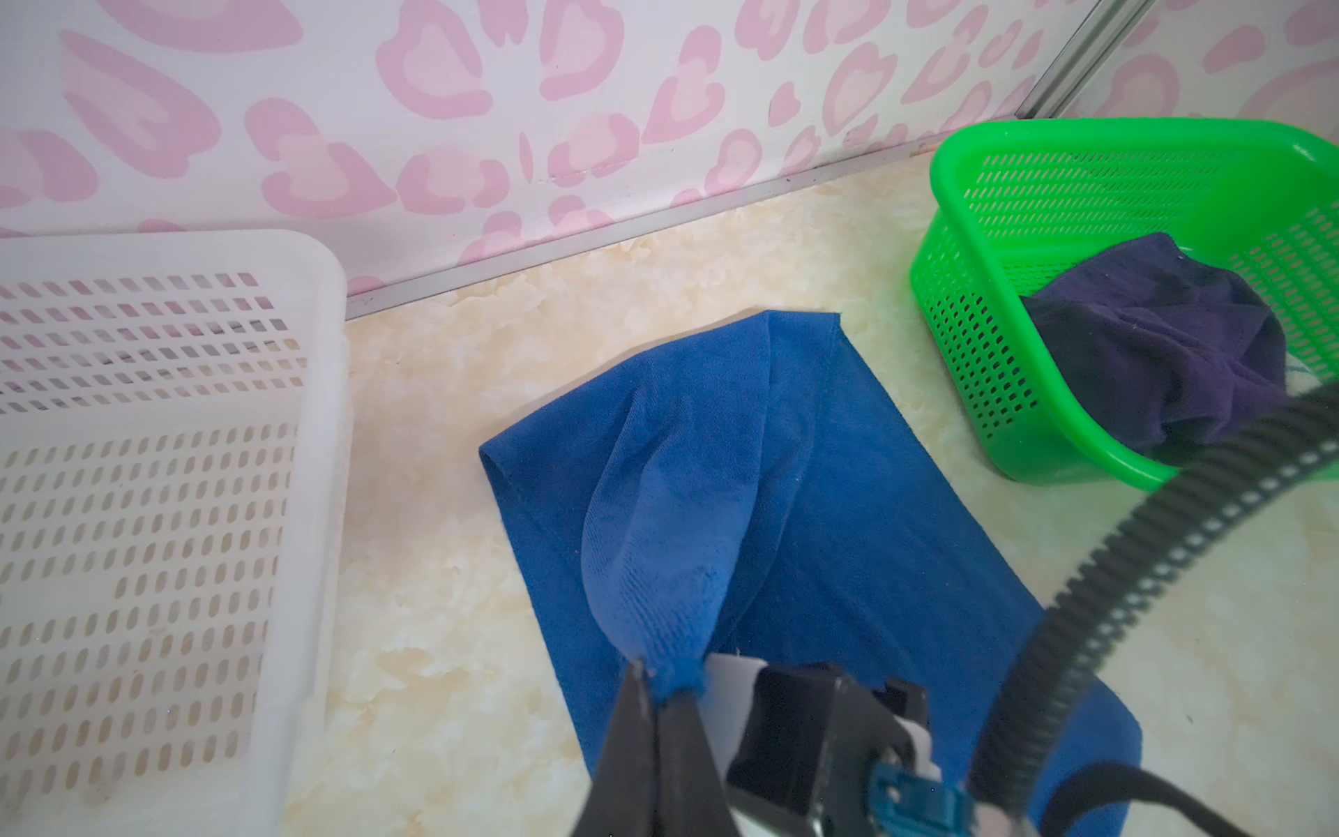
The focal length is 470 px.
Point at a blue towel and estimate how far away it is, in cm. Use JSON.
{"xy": [816, 510], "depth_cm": 31.2}
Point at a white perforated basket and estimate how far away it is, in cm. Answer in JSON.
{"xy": [174, 350], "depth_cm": 26.0}
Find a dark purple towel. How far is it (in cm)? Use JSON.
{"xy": [1146, 358], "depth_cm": 25.1}
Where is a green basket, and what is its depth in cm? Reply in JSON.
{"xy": [1043, 190], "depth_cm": 38.1}
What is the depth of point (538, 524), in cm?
28.9
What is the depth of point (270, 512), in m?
0.27
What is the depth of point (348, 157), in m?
0.29
